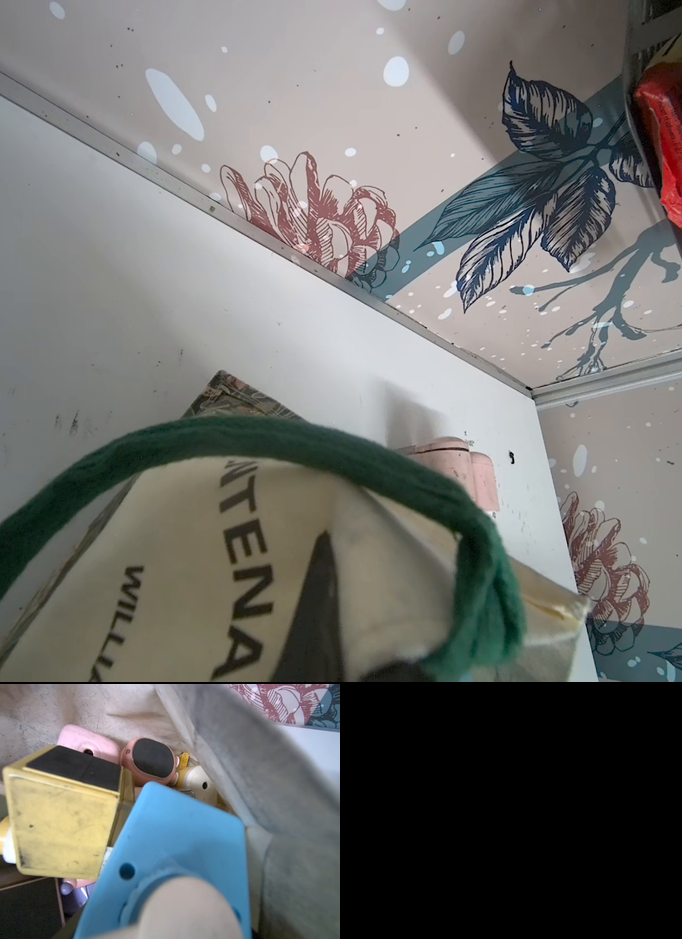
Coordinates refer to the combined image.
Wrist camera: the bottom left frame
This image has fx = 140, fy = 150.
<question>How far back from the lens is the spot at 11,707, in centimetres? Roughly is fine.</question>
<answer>11 centimetres</answer>
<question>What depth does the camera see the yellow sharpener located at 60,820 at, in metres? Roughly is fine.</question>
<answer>0.07 metres</answer>
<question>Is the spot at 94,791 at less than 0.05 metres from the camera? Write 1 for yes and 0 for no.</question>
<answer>0</answer>
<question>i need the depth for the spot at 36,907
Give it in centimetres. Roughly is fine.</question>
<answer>9 centimetres</answer>
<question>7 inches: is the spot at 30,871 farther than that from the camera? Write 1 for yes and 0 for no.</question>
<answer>0</answer>
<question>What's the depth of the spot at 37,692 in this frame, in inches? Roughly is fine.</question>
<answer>4 inches</answer>
